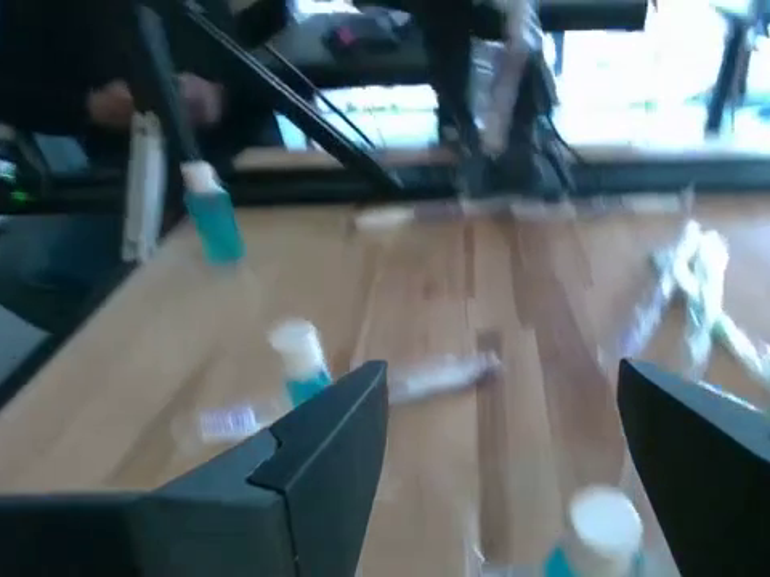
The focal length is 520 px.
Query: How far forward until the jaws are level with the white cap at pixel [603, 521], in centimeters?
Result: 2.6 centimeters
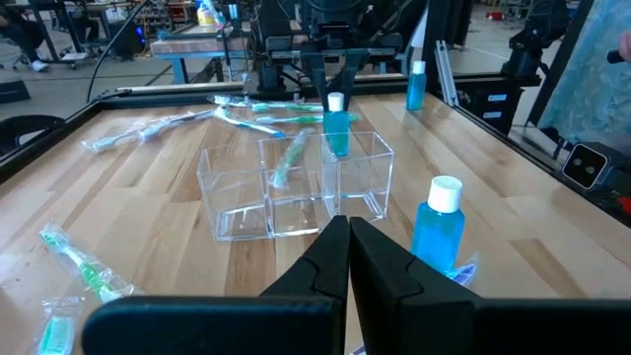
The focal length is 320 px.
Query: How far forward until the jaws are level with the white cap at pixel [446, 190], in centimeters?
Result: 12.8 centimeters
